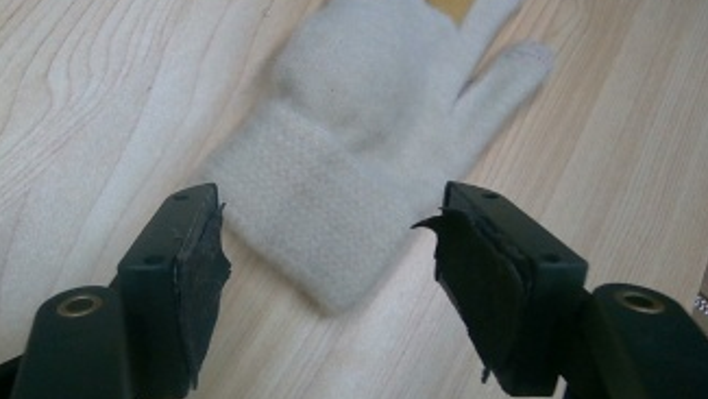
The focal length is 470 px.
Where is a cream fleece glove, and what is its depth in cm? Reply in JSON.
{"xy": [373, 125], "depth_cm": 17.9}
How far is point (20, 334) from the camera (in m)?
0.157
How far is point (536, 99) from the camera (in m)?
0.225
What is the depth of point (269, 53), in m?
0.203
